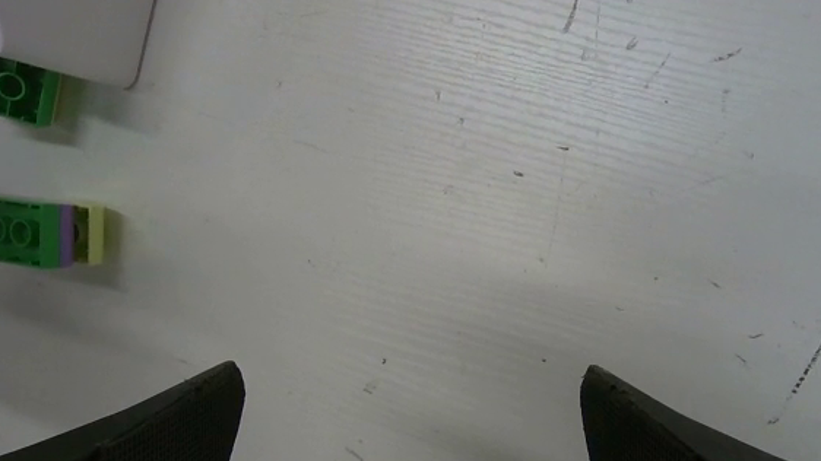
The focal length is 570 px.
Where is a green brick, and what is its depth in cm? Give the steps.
Position in the image: (6, 229)
Edge pixels: (10, 261), (17, 200)
Apparent span = √((17 − 10)² + (261 − 200)²) = 61 px
Physical span ≈ 3.1 cm
Distance = focal length × physical span / apparent span = 570 × 3.1 / 61 = 29.0 cm
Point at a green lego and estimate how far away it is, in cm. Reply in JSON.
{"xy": [6, 88], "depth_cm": 29.1}
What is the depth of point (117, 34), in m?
0.281
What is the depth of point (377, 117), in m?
0.268
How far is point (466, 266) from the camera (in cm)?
26.6
